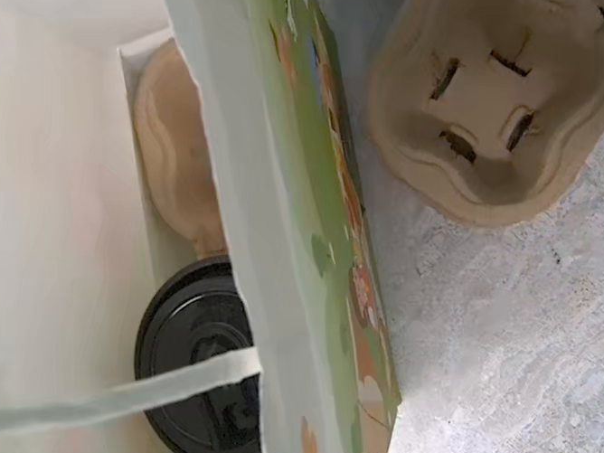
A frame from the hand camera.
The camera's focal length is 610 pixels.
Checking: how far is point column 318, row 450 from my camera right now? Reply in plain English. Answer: Point column 318, row 450 lies at roughly 5.1 inches from the camera.
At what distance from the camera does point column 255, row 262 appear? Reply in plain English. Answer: Point column 255, row 262 appears at a camera distance of 4.8 inches.
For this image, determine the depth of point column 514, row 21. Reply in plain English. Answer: The scene depth at point column 514, row 21 is 12.4 inches.
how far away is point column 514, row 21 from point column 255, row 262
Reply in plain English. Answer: The distance separating point column 255, row 262 and point column 514, row 21 is roughly 9.6 inches.
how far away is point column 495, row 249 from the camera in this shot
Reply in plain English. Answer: Point column 495, row 249 has a depth from the camera of 13.9 inches.
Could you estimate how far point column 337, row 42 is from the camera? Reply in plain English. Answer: The range from the camera to point column 337, row 42 is 14.7 inches.
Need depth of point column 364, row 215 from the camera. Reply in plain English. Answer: Point column 364, row 215 appears at a camera distance of 14.3 inches.
